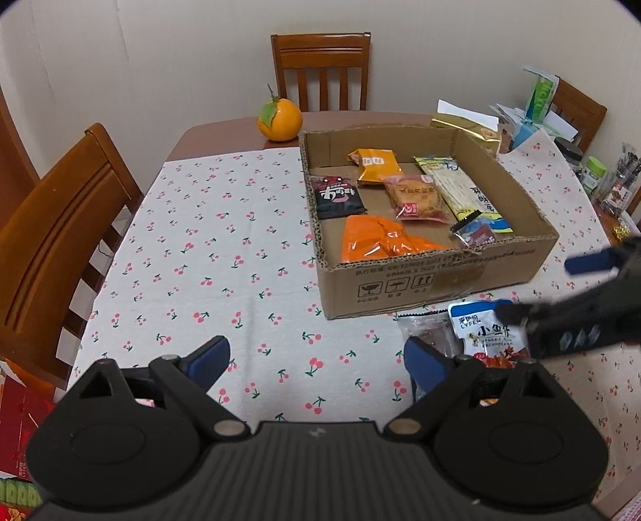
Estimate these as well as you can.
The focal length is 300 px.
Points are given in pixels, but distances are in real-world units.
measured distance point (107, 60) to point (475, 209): 147.3cm
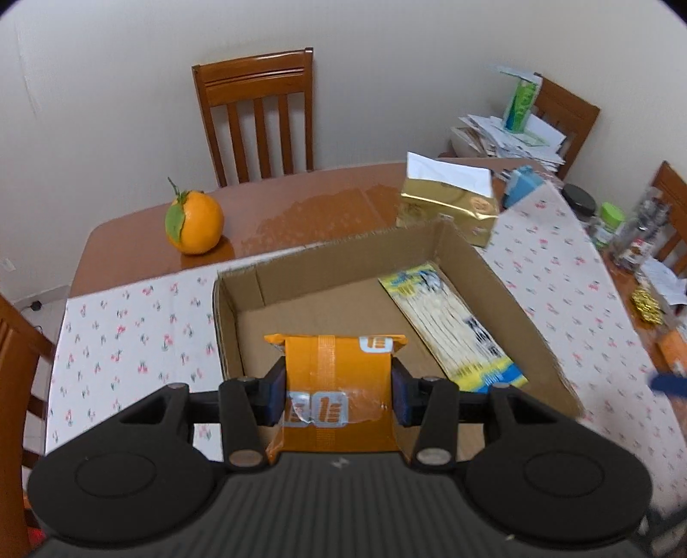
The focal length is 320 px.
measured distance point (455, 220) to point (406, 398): 32.7cm
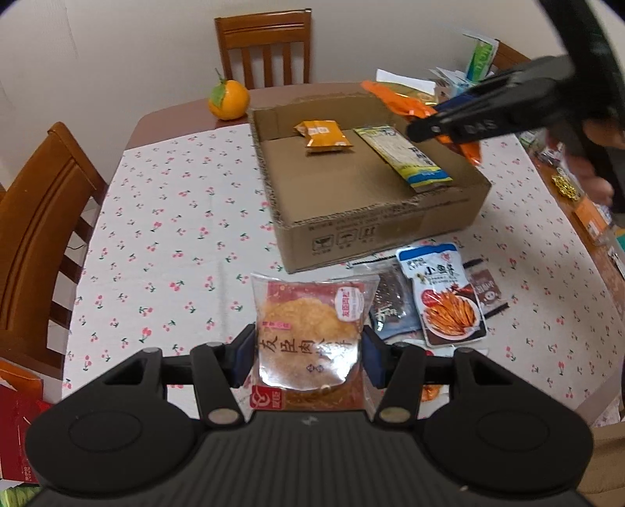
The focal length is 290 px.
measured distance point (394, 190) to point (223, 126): 33.2cm
